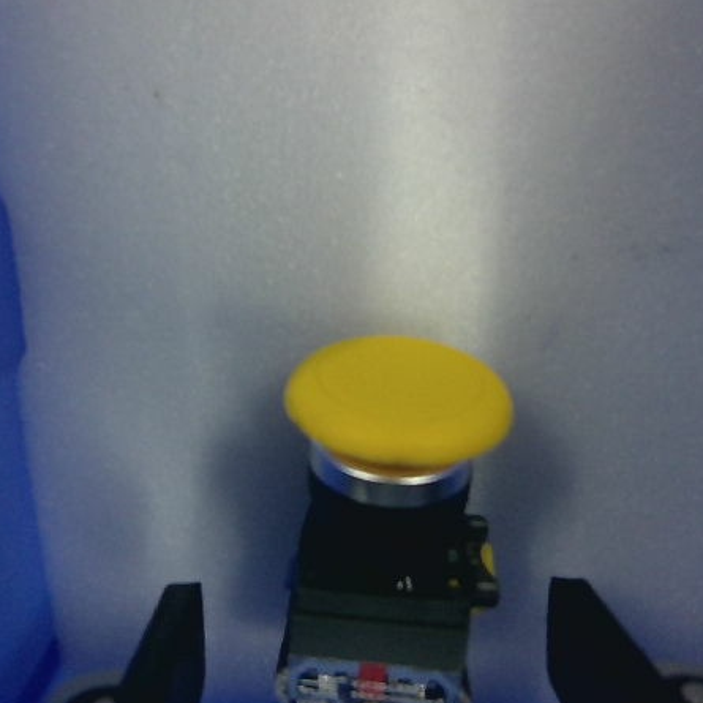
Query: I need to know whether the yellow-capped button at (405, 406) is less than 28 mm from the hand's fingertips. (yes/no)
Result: No.
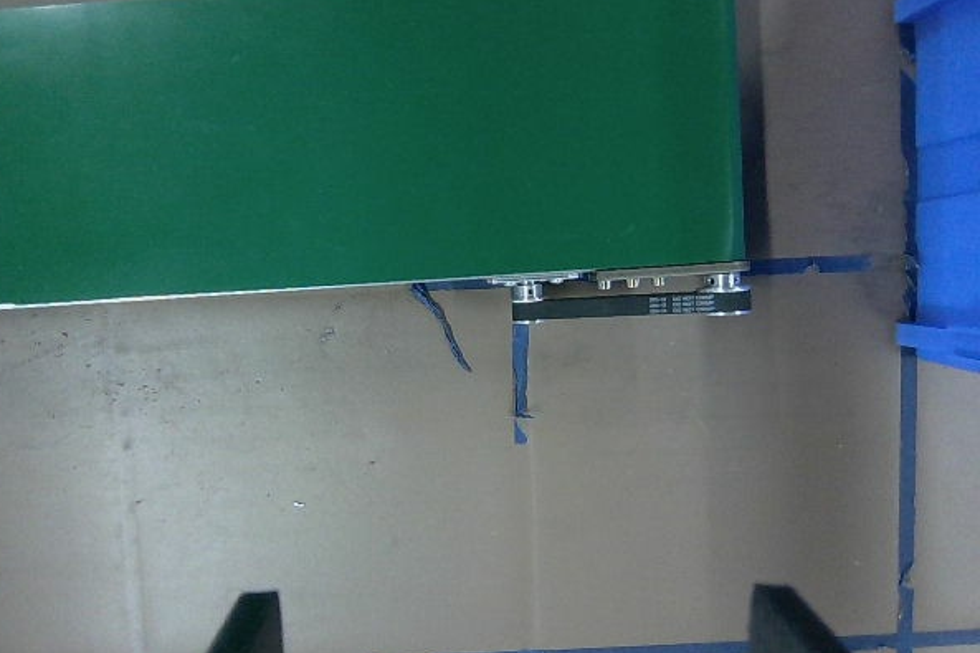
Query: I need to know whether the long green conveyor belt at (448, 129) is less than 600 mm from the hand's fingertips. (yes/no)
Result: Yes.
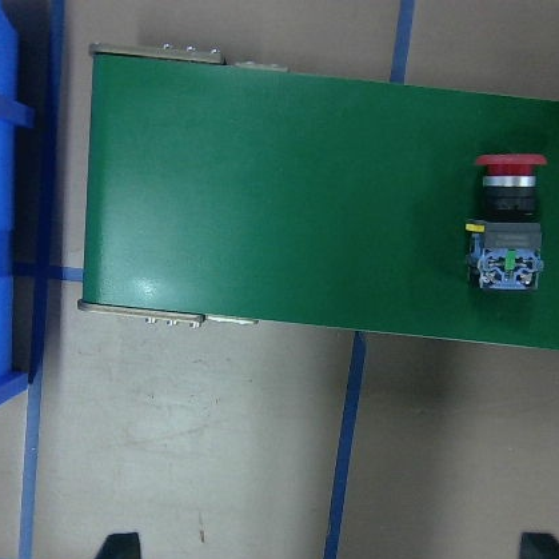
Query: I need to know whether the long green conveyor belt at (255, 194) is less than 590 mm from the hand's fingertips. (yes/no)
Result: Yes.
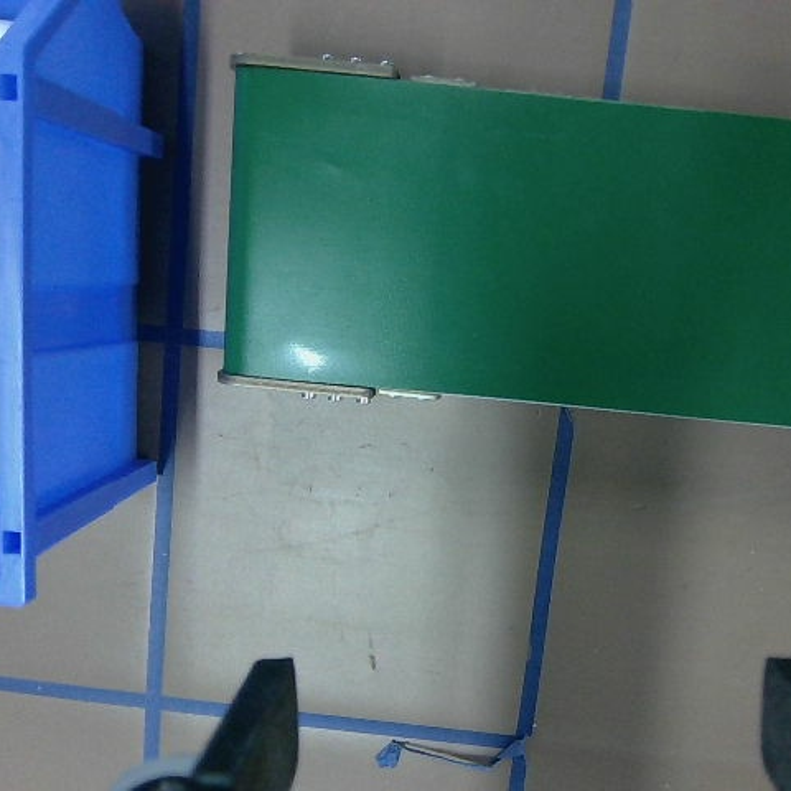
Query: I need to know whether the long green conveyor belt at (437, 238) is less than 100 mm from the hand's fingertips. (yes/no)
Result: No.
